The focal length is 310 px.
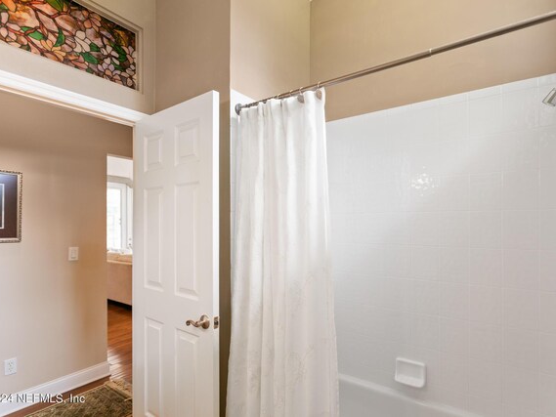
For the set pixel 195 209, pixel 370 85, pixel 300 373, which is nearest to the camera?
pixel 300 373

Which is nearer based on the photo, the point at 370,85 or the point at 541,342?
the point at 541,342

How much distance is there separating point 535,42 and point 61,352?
12.6 feet

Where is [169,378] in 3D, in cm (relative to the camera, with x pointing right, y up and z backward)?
(-57, -90, -169)

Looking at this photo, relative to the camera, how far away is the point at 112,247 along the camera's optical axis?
7737 mm

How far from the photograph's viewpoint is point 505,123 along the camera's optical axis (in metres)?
1.48

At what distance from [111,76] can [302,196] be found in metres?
1.39

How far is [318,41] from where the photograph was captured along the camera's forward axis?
2186 millimetres

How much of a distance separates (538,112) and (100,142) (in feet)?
10.7

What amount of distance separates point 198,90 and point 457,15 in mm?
1476

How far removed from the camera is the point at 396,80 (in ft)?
6.01

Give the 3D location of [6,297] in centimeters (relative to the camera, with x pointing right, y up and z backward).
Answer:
(-201, -66, -241)

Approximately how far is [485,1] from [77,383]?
396cm

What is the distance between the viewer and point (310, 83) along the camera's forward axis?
7.27 feet

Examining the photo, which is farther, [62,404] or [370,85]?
[62,404]

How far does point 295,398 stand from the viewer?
130cm

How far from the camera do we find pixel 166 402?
1.70 metres

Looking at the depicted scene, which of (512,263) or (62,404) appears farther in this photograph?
(62,404)

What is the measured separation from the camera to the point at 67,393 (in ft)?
8.72

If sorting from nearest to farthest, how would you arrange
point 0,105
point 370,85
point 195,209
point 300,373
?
point 300,373
point 195,209
point 370,85
point 0,105

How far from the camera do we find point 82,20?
1.78 metres

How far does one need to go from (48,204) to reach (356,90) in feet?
8.44

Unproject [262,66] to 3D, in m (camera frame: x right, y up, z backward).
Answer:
(-0.09, 0.84, -1.86)
